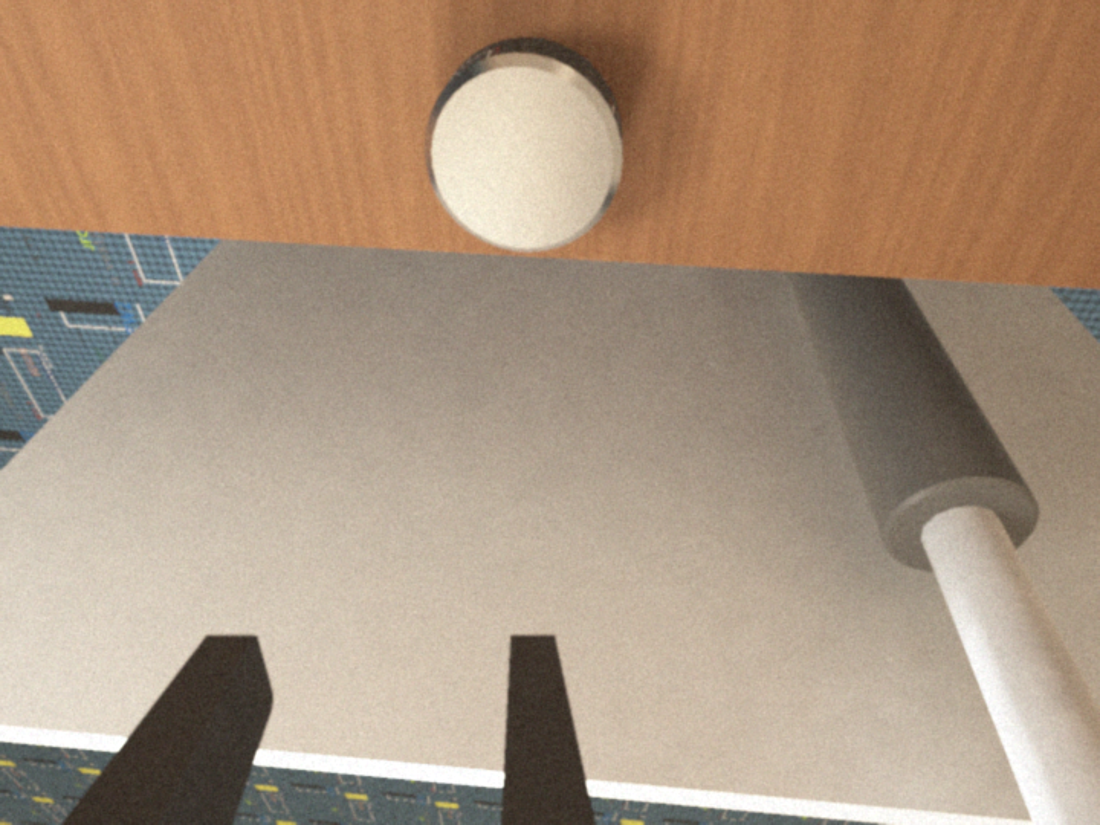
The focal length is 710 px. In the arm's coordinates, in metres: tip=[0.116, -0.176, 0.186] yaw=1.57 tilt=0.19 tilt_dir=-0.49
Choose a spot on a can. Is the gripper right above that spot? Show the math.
Can: pixel (526, 145)
Where the gripper would land: (530, 157)
Offset right in the picture ≈ -0.001 m
Offset up in the picture ≈ 0.004 m
Picture right, in the arm's axes = (cos(yaw), sin(yaw)) = (cos(1.57), sin(1.57)) = (0.001, 1.000)
Picture up, in the arm's axes = (-sin(yaw), cos(yaw)) = (-1.000, 0.001)
Move = offset right × picture right + offset up × picture up = -0.001 × (0.001, 1.000) + 0.004 × (-1.000, 0.001) = (-0.004, -0.001) m
Goal = tip + move = (0.116, -0.176) + (-0.004, -0.001) = (0.112, -0.177) m
Length of the move = √((-0.004)² + (-0.001)²) = 0.004 m
Lined up (within 0.02 m)? 0.004 < 0.02, so yes
